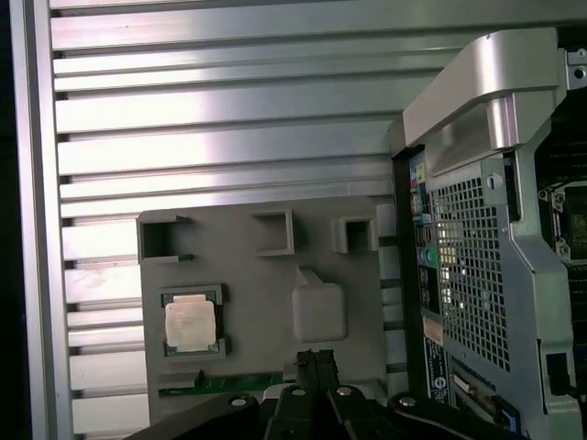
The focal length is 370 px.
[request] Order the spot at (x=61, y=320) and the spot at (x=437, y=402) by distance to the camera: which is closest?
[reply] spot at (x=437, y=402)
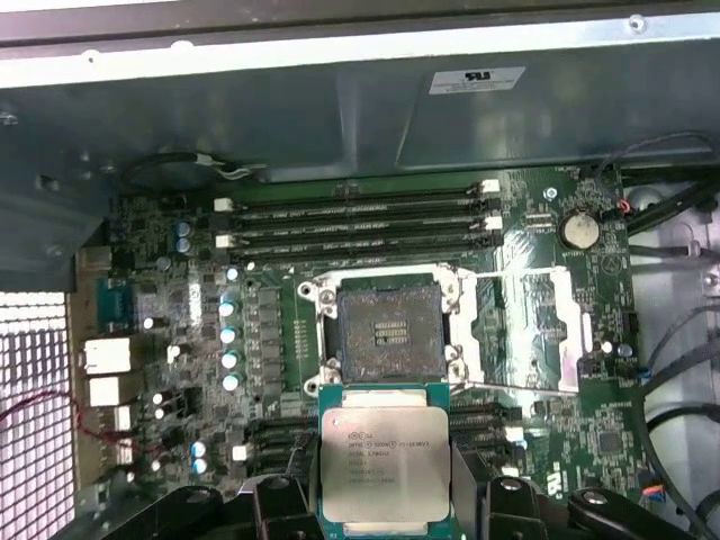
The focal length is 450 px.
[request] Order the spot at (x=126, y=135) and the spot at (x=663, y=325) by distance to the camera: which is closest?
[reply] spot at (x=126, y=135)
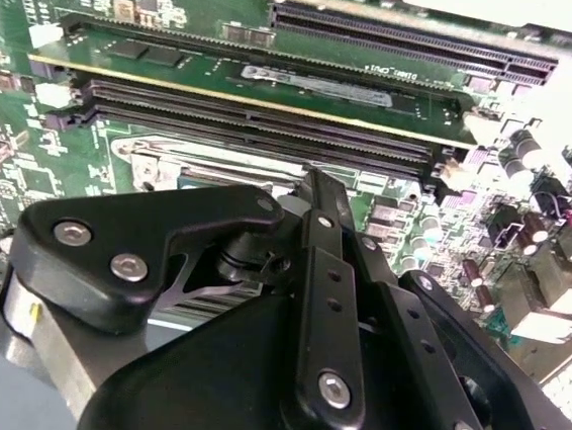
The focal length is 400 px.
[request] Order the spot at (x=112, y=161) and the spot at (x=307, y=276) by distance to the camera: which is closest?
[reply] spot at (x=307, y=276)
